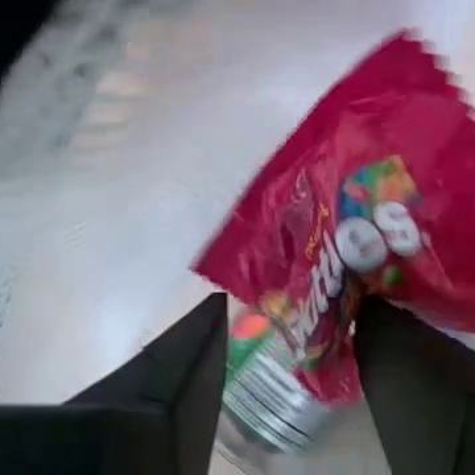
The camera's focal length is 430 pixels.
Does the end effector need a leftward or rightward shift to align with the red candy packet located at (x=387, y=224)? Right for the red candy packet located at (x=387, y=224).
